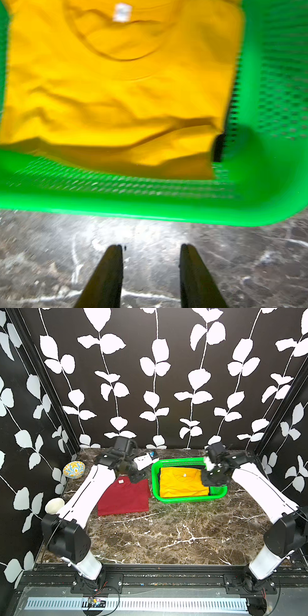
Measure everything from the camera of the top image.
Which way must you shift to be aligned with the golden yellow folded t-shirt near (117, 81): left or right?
Left
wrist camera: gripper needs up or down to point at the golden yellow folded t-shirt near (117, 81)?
Up
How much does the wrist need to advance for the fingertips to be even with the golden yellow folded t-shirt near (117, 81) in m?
0.155 m
